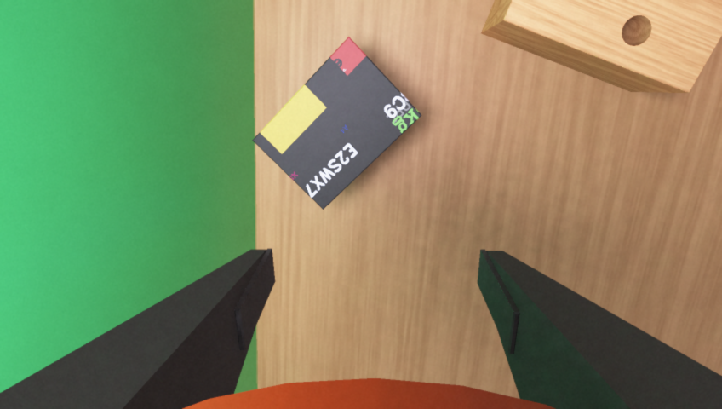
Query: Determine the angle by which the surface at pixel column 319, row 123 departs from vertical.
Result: 90 deg.
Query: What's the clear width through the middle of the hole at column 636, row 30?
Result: 20mm.
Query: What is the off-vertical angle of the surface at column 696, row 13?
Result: 90 deg.
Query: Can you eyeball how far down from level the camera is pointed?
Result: 74 deg.
